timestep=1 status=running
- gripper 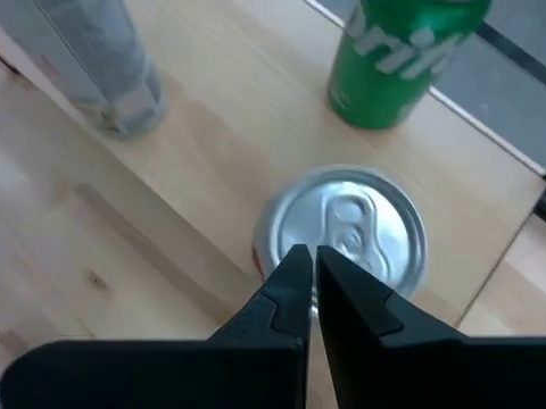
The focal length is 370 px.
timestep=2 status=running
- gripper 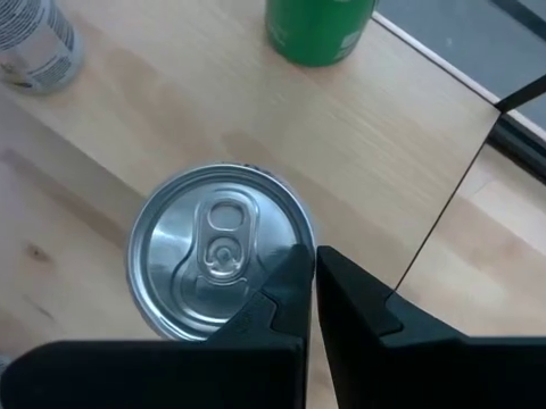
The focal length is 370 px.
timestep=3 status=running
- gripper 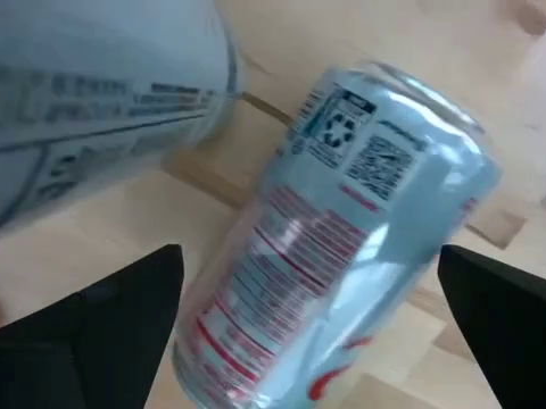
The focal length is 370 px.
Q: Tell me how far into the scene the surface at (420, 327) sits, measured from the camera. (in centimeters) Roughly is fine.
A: 18 cm
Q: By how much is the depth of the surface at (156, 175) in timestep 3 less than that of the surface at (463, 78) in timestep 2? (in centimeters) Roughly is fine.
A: 10 cm
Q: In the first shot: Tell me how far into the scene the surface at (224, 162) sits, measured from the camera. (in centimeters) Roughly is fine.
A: 26 cm
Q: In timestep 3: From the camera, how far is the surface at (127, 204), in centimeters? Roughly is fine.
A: 17 cm
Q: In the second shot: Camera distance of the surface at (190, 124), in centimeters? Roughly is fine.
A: 24 cm
